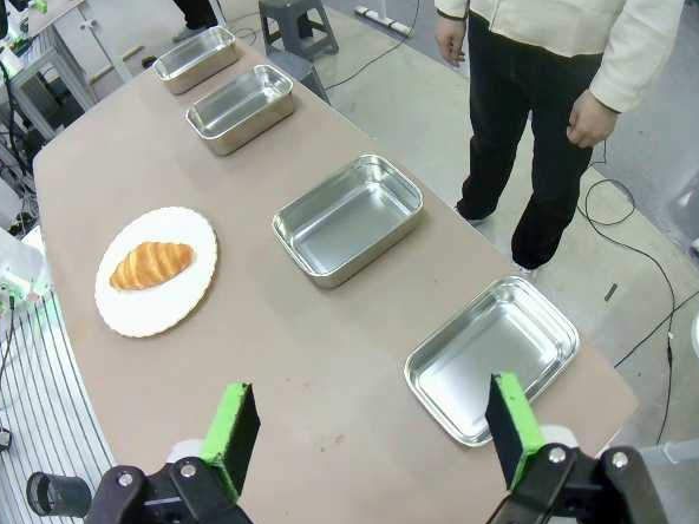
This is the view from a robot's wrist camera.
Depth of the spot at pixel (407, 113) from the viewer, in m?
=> 1.989 m
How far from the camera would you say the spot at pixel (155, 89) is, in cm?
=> 86.7 cm
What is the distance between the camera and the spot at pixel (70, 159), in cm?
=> 80.8 cm
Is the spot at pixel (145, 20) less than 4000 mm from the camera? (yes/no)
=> yes
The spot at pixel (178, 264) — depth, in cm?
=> 59.4 cm
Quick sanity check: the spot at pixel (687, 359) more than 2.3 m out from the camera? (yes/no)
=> no
